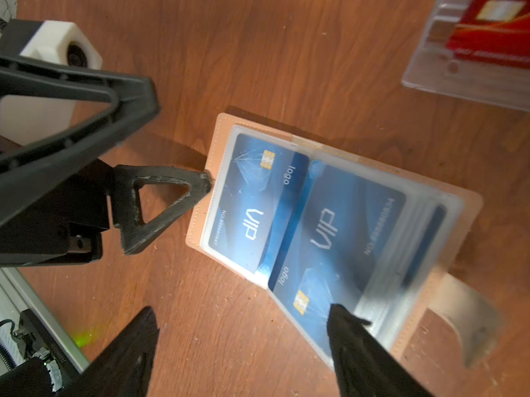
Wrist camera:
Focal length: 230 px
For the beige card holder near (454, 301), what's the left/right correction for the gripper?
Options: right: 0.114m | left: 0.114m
right: 0.114m
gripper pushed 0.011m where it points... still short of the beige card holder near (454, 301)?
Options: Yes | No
Yes
